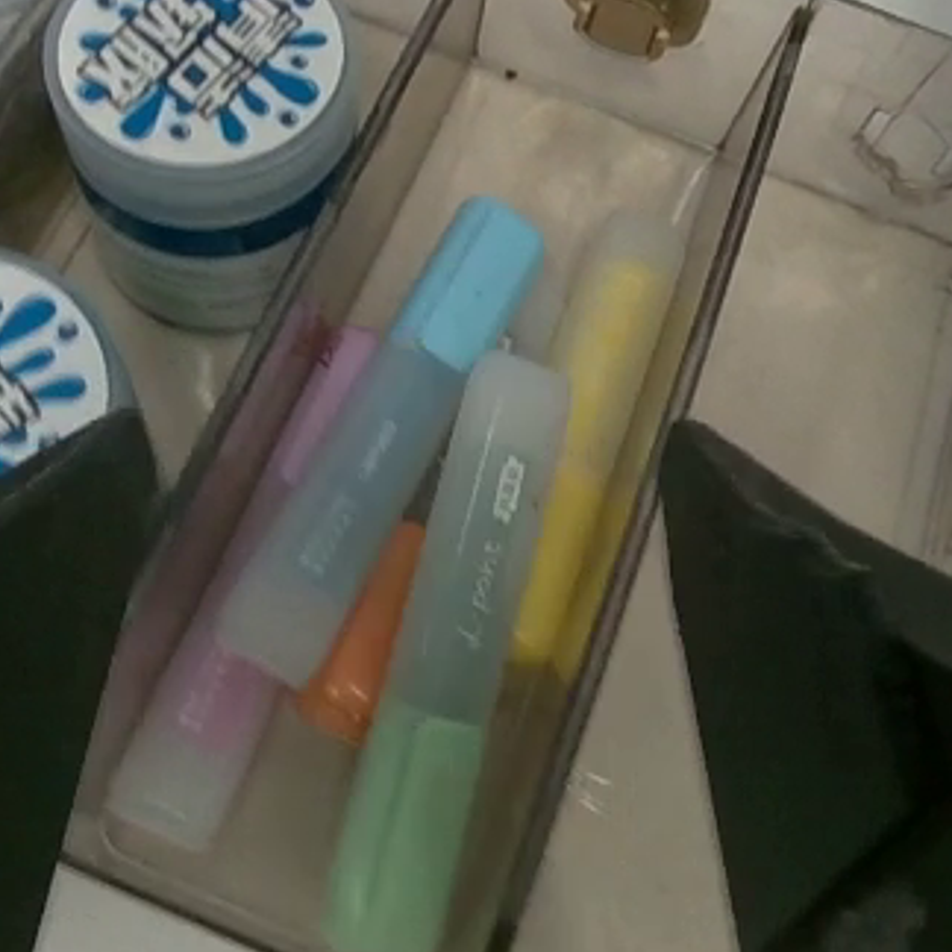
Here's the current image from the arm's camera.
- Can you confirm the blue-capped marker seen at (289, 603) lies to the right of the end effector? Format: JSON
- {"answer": false}
